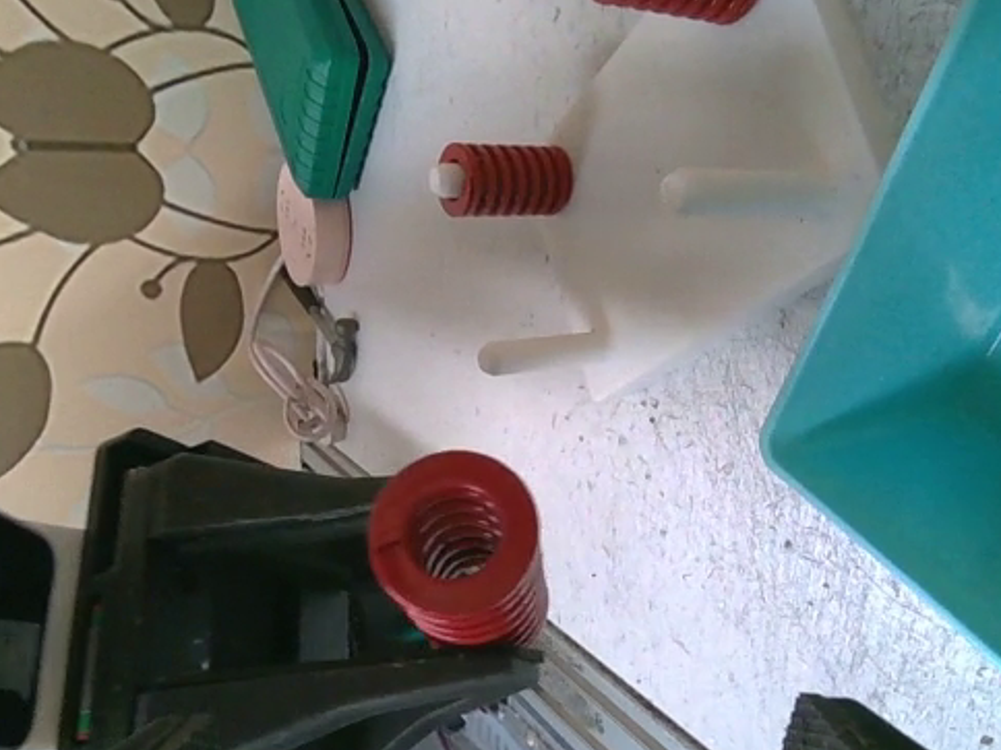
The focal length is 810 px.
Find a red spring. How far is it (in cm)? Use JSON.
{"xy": [451, 538], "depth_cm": 15.6}
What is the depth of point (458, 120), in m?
0.453
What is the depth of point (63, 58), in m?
0.618
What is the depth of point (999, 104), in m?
0.163
